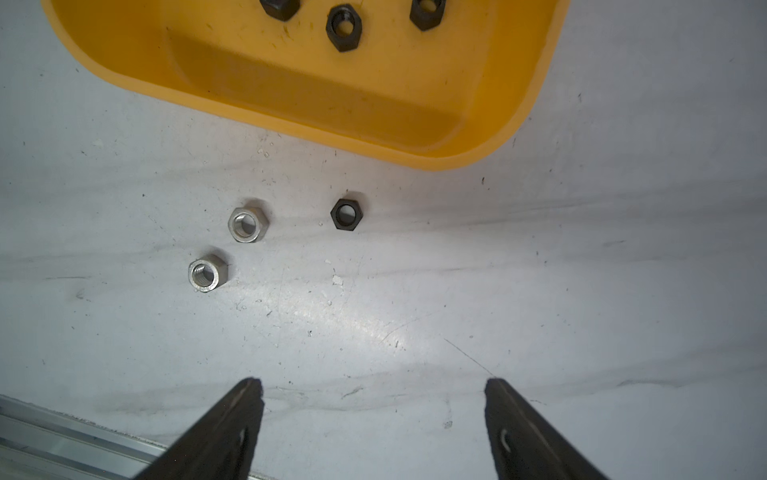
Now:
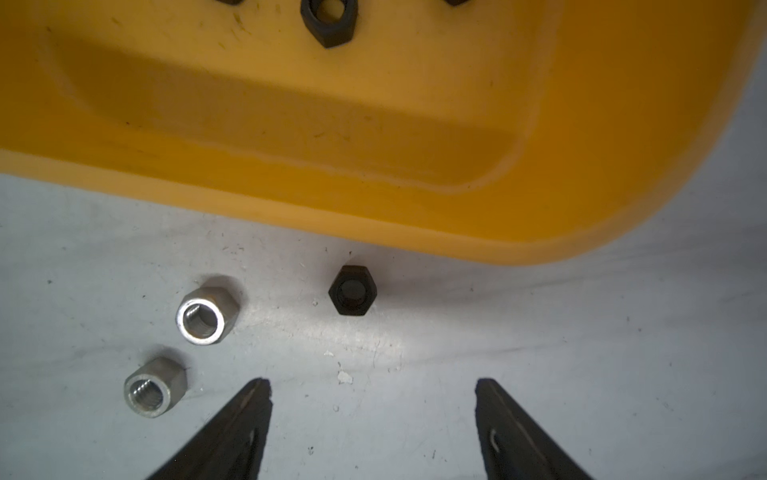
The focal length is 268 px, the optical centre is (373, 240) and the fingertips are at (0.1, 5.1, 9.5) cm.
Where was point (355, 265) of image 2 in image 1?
[349, 199]
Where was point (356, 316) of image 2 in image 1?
[348, 231]
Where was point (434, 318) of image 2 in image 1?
[402, 241]
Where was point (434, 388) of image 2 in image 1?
[399, 293]
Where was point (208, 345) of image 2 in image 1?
[247, 244]
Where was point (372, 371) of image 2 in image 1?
[356, 277]
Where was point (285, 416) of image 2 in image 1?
[294, 306]
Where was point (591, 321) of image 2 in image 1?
[511, 253]
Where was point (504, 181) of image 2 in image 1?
[449, 146]
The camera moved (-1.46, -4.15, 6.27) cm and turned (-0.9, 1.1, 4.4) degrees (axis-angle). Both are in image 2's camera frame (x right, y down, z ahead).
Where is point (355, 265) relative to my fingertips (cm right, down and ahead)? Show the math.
Same point in image 1: (349, 199)
Lens distortion: small, but non-square pixels can throw off triangulation
Depth by eye ≈ 13.5 cm
Right of the camera = (x - centre x) × depth / focal length = (355 - 373) × 13.5 / 268 = -0.9 cm
Down from the camera = (y - centre y) × depth / focal length = (265 - 240) × 13.5 / 268 = 1.3 cm
Offset = (right, down, depth) - fingertips = (-0.9, 1.3, 13.5) - (0.1, 5.1, 9.5) = (-1.0, -3.8, 4.0) cm
Between the fingers? no
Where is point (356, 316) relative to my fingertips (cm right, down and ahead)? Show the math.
Same point in image 1: (348, 231)
Lens distortion: small, but non-square pixels can throw off triangulation
Depth by eye ≈ 12.8 cm
Right of the camera ≈ -0.8 cm
Down from the camera ≈ 3.4 cm
Offset = (right, down, depth) - fingertips = (-0.8, 3.4, 12.8) - (0.1, 5.1, 9.5) = (-0.9, -1.7, 3.3) cm
Between the fingers? no
